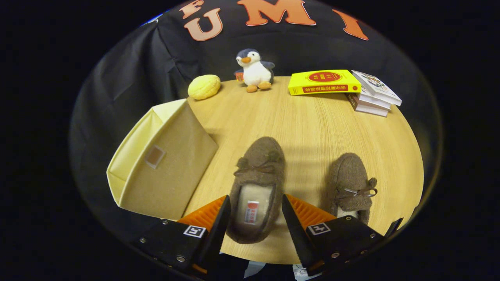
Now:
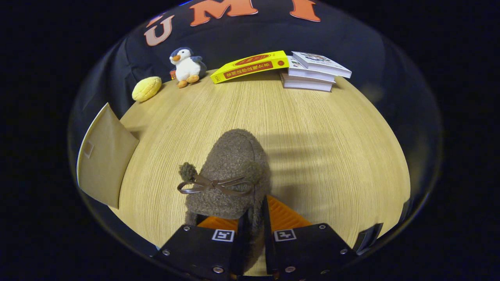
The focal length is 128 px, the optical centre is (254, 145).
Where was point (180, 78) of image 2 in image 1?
[249, 82]
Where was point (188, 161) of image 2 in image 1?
[296, 174]
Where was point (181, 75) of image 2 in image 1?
[251, 79]
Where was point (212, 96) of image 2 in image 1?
[296, 110]
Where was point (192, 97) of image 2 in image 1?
[273, 106]
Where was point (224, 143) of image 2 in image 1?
[349, 165]
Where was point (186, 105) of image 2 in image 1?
[270, 114]
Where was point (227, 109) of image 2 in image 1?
[319, 126]
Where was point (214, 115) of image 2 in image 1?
[309, 131]
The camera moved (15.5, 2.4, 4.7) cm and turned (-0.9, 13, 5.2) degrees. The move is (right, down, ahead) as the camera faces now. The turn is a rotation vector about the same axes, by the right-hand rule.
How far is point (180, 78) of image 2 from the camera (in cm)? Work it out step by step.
Match in image 1: (249, 82)
Lens distortion: too large to triangulate
Depth ≈ 39.0 cm
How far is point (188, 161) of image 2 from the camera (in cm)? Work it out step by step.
Match in image 1: (296, 174)
Lens distortion: too large to triangulate
Depth ≈ 21.4 cm
